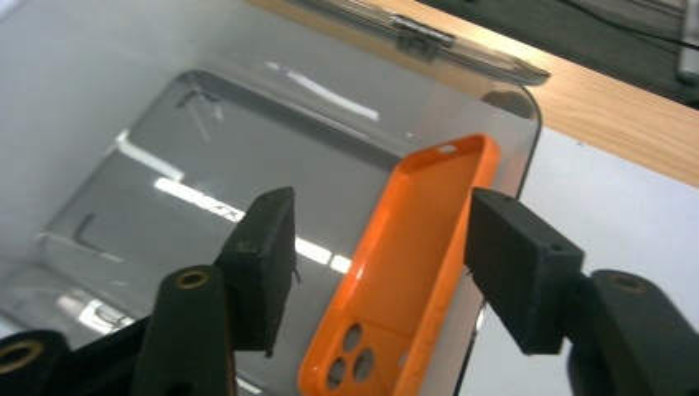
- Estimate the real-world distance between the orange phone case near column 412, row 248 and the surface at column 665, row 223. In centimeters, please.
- I'd say 19.1cm.
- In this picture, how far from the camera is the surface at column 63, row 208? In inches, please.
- Roughly 8.7in from the viewpoint.
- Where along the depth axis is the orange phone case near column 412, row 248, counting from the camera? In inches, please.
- About 7.8in.
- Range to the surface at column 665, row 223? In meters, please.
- Maybe 0.247m.
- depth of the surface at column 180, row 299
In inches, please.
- 2.5in, roughly.
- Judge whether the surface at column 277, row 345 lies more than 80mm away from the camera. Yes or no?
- Yes.
